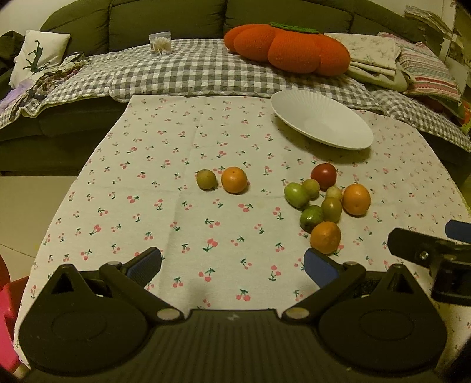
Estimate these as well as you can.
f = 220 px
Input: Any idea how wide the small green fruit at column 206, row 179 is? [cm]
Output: About 2.7 centimetres
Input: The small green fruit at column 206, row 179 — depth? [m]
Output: About 0.288 metres
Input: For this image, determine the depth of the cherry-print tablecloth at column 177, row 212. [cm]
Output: About 27.0 centimetres
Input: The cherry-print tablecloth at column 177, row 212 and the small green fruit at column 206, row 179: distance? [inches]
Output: About 2.3 inches
